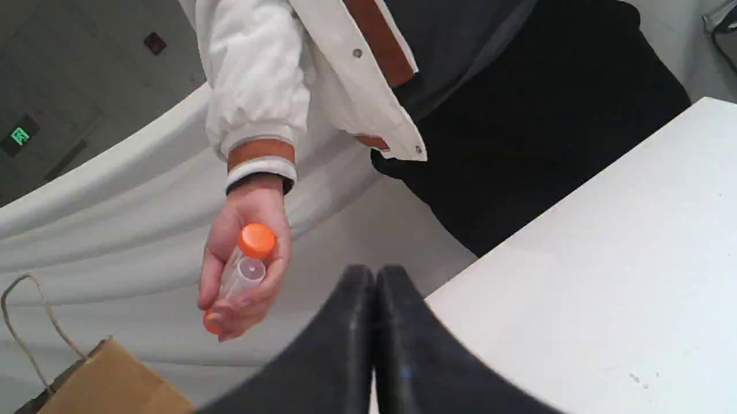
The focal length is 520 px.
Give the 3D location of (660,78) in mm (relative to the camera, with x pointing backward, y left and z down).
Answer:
(-669, -363, -124)

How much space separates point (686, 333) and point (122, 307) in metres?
0.75

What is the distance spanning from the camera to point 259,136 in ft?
1.61

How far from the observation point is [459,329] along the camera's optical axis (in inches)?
22.51

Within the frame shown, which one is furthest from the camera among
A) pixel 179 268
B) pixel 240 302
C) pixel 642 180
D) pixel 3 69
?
pixel 3 69

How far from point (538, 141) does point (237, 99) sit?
366 mm

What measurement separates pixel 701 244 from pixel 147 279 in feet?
2.28

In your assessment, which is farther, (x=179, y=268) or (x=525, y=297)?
(x=179, y=268)

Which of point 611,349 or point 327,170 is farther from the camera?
point 327,170

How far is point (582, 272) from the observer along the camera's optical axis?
501 millimetres

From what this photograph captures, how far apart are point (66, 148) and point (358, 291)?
3540 mm

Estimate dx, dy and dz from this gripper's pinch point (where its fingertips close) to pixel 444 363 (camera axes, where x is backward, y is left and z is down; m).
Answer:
(0.046, -0.010, -0.003)

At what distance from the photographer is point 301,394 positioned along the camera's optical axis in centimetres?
6.4

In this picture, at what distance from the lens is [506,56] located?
24.16 inches

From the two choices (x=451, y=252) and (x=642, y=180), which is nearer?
(x=642, y=180)

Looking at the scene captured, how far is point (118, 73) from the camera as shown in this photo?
3.04m

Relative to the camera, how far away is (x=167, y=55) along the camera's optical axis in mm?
3022

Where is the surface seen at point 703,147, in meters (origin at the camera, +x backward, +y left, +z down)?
(-0.525, -0.328, -0.029)

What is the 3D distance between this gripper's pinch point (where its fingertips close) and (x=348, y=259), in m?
0.66

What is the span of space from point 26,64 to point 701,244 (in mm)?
3535

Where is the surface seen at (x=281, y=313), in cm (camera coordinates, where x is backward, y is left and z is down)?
(-80.0, 14.0, 20.9)

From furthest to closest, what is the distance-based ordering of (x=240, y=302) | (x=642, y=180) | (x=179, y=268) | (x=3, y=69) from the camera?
1. (x=3, y=69)
2. (x=179, y=268)
3. (x=642, y=180)
4. (x=240, y=302)

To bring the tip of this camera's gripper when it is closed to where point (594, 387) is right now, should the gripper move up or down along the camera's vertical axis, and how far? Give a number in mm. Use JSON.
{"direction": "down", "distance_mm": 126}

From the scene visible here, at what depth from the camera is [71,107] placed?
3.09 metres

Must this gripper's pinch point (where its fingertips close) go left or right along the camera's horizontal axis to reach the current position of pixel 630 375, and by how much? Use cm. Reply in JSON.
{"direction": "right", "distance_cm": 18.2}

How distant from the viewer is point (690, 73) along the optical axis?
0.87 metres
